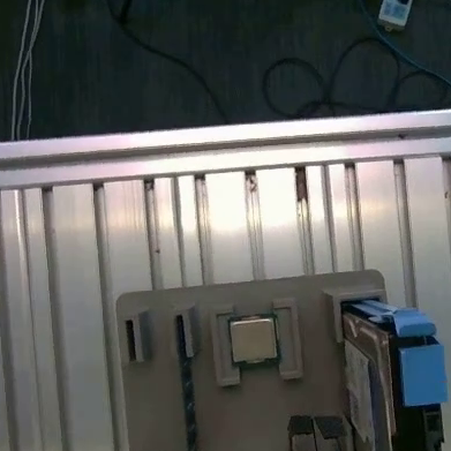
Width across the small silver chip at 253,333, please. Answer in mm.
33 mm
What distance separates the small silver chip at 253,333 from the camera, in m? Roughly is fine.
0.34 m
